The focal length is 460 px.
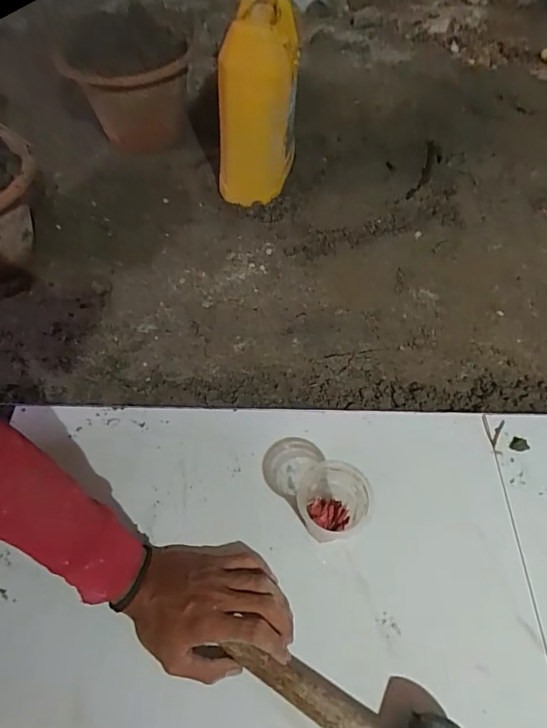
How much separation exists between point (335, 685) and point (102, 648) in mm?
228

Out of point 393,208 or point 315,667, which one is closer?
point 315,667

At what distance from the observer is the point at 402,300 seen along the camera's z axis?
28.21 inches

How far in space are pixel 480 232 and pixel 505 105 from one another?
0.462 m

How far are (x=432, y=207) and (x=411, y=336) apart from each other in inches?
10.84

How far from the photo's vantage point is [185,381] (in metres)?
0.634

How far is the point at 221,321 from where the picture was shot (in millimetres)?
700

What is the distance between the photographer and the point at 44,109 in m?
1.051

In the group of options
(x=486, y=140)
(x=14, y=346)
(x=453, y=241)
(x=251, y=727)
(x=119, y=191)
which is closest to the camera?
(x=251, y=727)

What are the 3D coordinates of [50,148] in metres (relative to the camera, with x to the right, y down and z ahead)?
(-0.531, -0.514, 1.093)

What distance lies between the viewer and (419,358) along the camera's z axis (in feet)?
2.213

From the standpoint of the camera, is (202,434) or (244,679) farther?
(202,434)

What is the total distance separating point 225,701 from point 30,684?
0.610 feet

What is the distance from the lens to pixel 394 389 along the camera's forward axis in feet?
2.067

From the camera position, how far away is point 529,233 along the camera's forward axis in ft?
2.632

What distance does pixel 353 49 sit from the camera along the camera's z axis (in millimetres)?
1288

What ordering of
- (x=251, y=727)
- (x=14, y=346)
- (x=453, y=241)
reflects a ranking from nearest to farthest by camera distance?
(x=251, y=727)
(x=14, y=346)
(x=453, y=241)

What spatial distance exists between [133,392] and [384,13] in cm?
137.2

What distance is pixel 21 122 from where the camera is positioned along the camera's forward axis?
1091 mm

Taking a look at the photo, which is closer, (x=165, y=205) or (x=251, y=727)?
(x=251, y=727)

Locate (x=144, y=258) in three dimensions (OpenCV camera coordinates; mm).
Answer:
(-217, -177, 772)

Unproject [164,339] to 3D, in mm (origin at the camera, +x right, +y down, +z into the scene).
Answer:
(-161, -36, 677)

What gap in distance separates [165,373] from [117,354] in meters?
0.084
